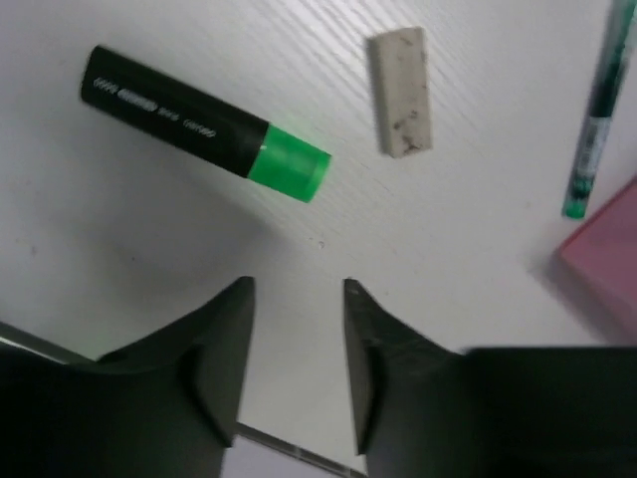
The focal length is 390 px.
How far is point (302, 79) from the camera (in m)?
0.175
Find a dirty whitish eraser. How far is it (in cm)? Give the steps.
Pixel: (399, 57)
Opposite edges: (395, 31), (408, 154)
Size in pixels = sqrt((408 - 395)**2 + (154 - 31)**2) = 124 px
Actual size ~ 5.3 cm
Depth = focal length * actual size / size in pixels = 390 * 5.3 / 124 = 16.7 cm
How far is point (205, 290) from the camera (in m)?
0.213
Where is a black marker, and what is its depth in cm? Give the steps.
Pixel: (155, 104)
Opposite edges: (86, 72), (321, 179)
Size in pixels = sqrt((321 - 86)**2 + (179 - 72)**2) = 258 px
Actual size ~ 10.3 cm
Depth = focal length * actual size / size in pixels = 390 * 10.3 / 258 = 15.6 cm
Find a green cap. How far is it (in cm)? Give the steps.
Pixel: (291, 166)
Opposite edges: (260, 152), (322, 179)
Size in pixels = sqrt((322 - 260)**2 + (179 - 152)**2) = 68 px
Actual size ~ 3.1 cm
Depth = focal length * actual size / size in pixels = 390 * 3.1 / 68 = 17.8 cm
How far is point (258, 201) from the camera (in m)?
0.197
